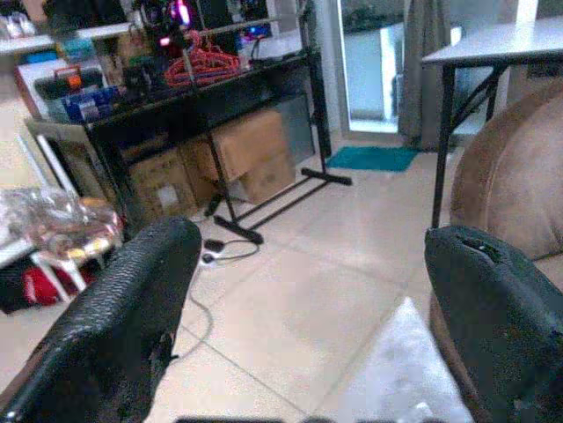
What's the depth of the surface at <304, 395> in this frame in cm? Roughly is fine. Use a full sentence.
The surface at <304, 395> sits 97 cm from the camera.

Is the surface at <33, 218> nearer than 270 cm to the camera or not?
Yes

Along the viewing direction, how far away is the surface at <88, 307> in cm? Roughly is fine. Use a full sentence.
The surface at <88, 307> appears at a camera distance of 6 cm.

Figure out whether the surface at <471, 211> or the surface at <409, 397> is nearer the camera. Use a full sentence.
From the camera's viewpoint, the closer of the surface at <409, 397> and the surface at <471, 211> is the surface at <409, 397>.

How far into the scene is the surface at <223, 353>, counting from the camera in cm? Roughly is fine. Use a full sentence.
Along the camera's viewing axis, the surface at <223, 353> is 113 cm out.

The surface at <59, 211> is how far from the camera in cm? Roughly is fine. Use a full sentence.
From the viewpoint of this photo, the surface at <59, 211> is 123 cm away.

